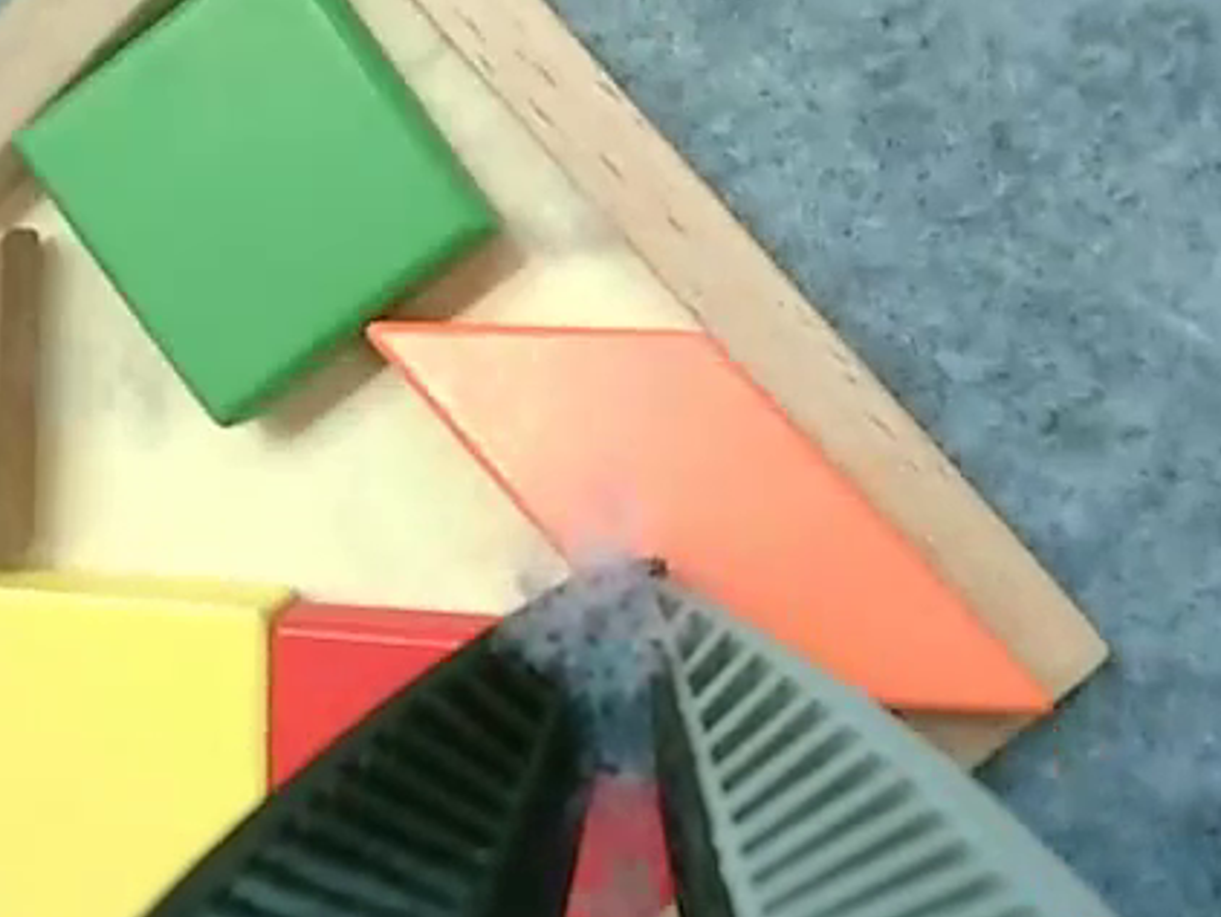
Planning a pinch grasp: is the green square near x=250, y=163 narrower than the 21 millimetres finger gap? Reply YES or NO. NO.
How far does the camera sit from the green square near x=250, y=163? The depth is 127 millimetres.
